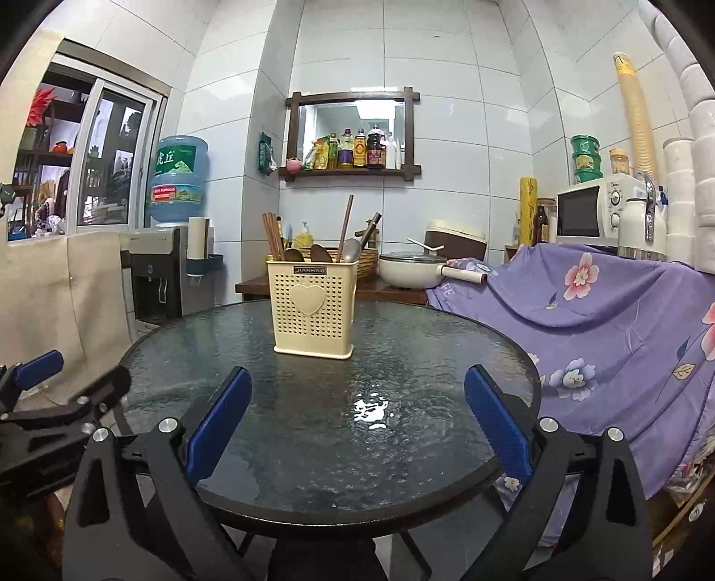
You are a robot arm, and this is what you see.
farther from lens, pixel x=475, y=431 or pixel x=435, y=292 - Pixel x=435, y=292
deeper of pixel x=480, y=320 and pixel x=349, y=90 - Pixel x=349, y=90
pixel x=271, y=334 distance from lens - 549 millimeters
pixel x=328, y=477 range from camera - 195 millimeters
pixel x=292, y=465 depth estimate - 205 millimeters
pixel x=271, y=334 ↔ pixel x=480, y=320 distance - 688 millimeters
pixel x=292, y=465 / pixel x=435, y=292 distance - 907 millimeters
